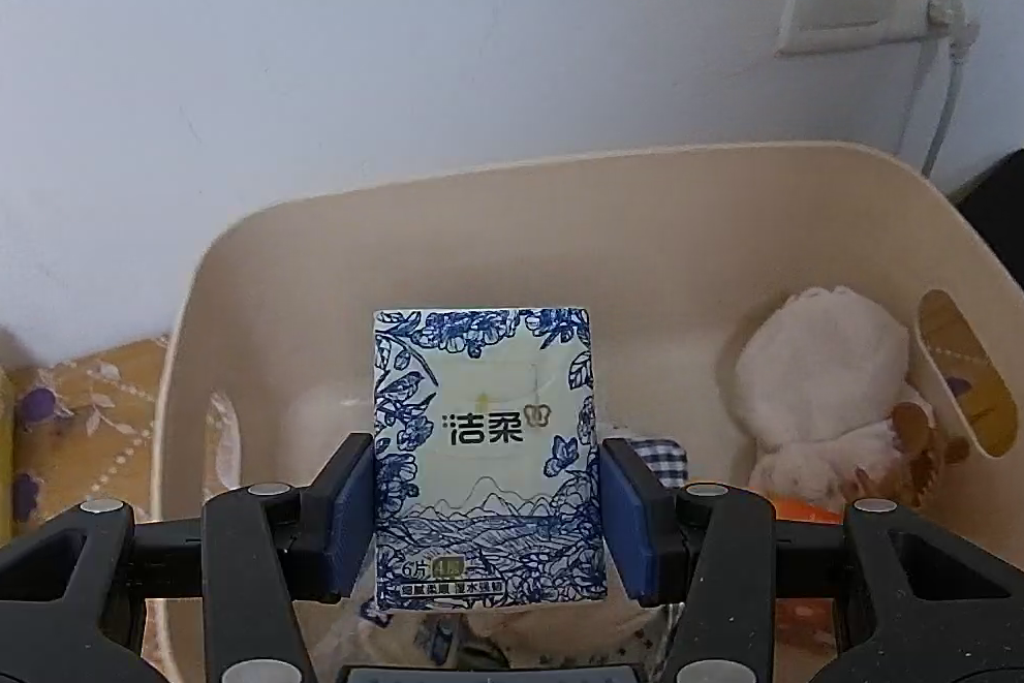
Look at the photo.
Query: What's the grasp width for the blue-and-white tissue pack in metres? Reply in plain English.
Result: About 0.040 m across.
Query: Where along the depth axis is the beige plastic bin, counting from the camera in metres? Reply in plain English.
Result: About 0.329 m.
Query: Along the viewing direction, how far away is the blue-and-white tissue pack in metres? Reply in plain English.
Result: That's 0.135 m.
